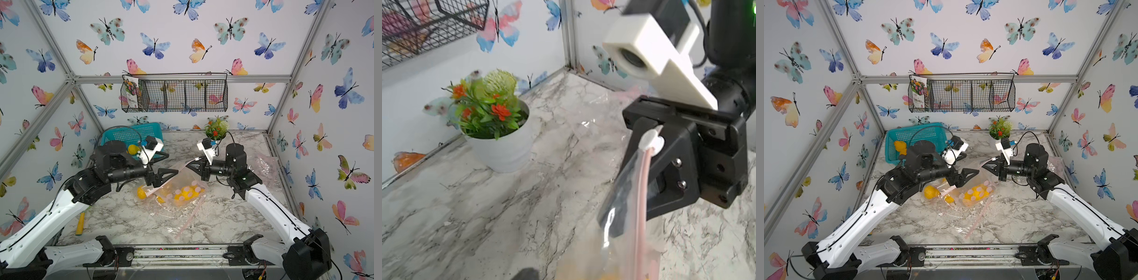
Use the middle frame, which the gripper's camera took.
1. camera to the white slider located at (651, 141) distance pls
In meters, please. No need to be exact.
Approx. 0.16 meters.
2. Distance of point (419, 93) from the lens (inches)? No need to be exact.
Approx. 25 inches.
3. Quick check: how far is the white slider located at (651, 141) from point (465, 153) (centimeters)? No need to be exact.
Approx. 58 centimeters.
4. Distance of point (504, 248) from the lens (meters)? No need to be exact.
Approx. 0.52 meters.
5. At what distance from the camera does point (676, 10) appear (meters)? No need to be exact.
Approx. 0.14 meters.
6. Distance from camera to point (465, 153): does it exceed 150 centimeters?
No.
